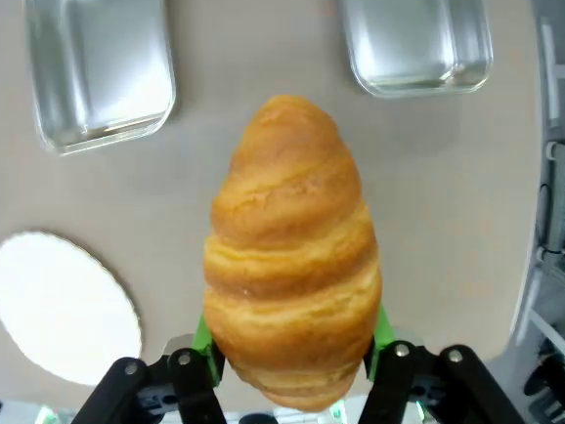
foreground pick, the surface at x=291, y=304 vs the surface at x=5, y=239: surface at x=291, y=304
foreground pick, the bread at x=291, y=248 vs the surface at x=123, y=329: bread at x=291, y=248
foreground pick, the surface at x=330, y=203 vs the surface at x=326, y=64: surface at x=330, y=203
